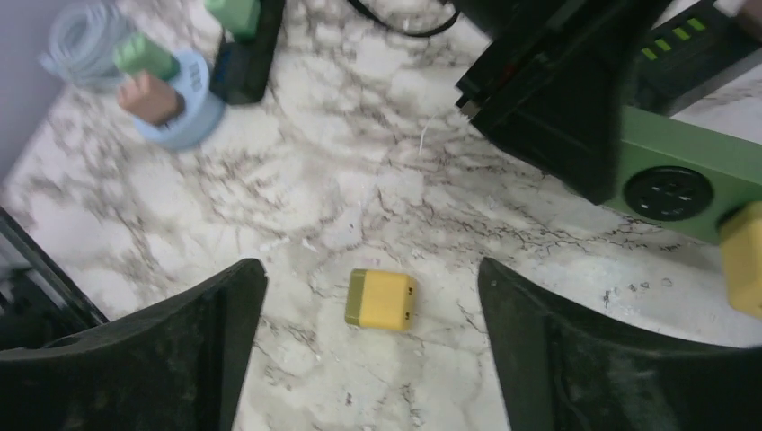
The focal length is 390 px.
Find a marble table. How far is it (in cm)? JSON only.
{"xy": [297, 180], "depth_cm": 36.2}
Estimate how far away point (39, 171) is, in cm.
52.0
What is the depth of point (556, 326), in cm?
8.2
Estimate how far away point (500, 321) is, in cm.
12.1
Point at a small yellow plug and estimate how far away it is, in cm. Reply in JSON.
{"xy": [381, 299], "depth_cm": 27.6}
